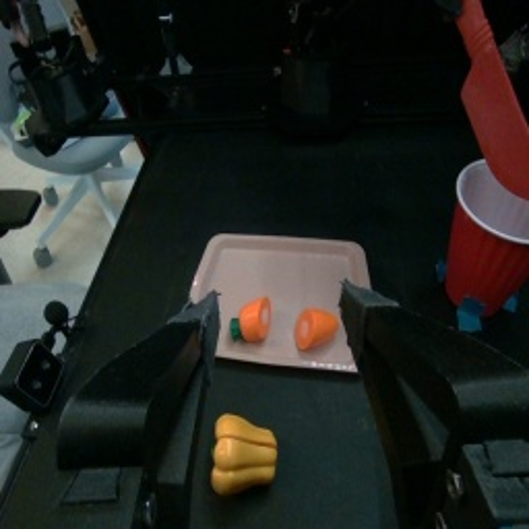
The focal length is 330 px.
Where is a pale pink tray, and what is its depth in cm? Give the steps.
Location: (296, 273)
Edge pixels: (272, 364), (284, 239)
Span in pixels = √((284 − 272)² + (364 − 239)²) = 126 px
Physical span ≈ 14.8 cm
Depth = focal length × physical span ÷ span in pixels = 330 × 14.8 ÷ 126 = 38.8 cm
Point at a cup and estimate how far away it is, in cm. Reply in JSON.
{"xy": [488, 263], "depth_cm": 29.8}
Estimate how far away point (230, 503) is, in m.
0.275
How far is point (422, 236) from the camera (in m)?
0.445
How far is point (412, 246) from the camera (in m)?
0.435
